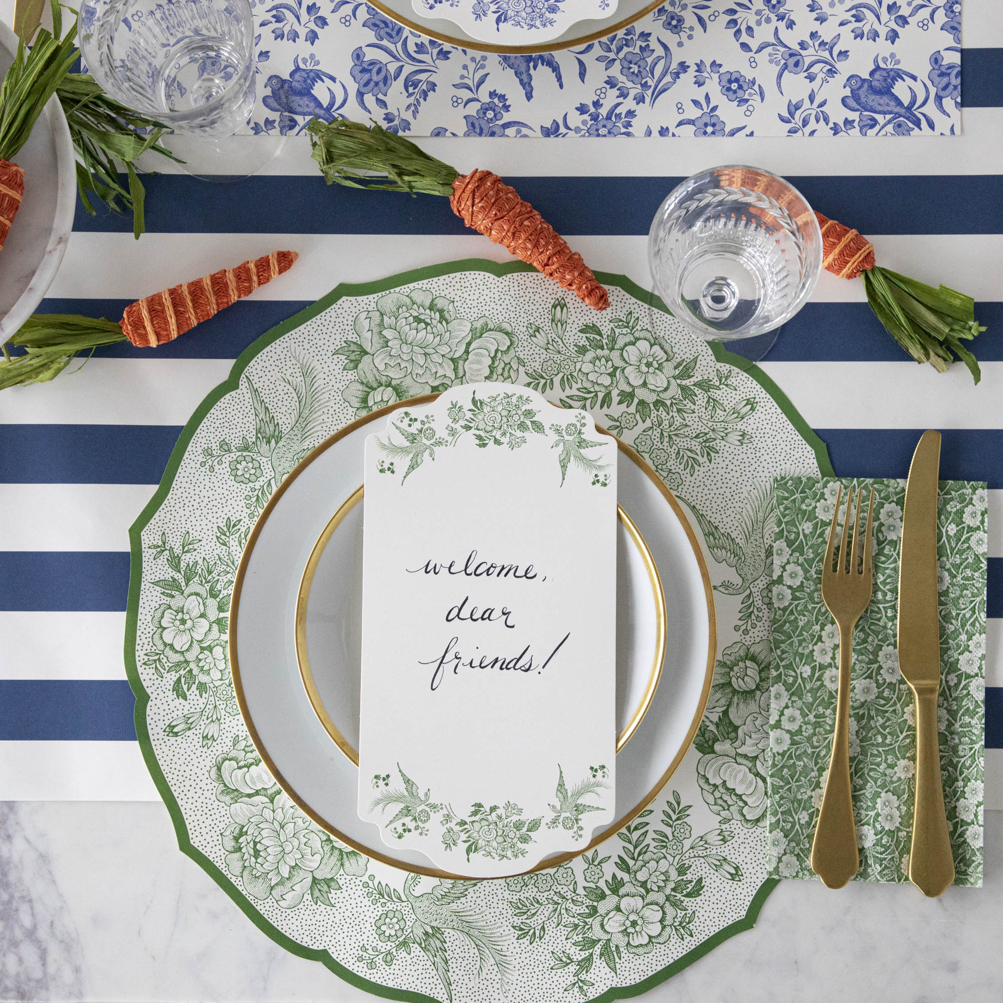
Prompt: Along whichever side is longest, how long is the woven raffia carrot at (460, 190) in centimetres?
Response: Approx. 18.4 centimeters

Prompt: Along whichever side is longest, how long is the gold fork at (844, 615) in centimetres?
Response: Approx. 21.2 centimeters

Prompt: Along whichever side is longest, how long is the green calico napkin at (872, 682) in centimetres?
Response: Approx. 21.6 centimeters

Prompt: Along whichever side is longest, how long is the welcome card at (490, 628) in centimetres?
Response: Approx. 25.2 centimeters

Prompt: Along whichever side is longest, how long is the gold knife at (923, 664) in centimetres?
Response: Approx. 24.5 centimeters

